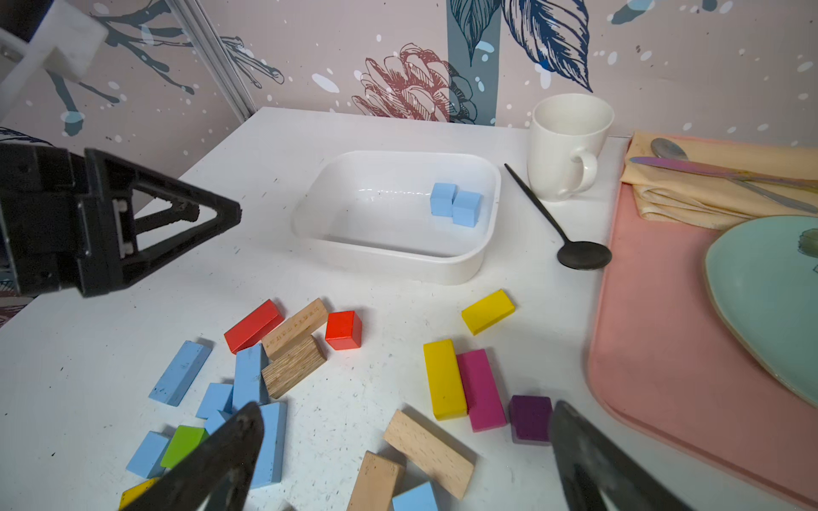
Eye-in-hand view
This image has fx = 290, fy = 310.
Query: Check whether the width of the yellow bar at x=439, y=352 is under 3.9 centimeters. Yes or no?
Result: Yes.
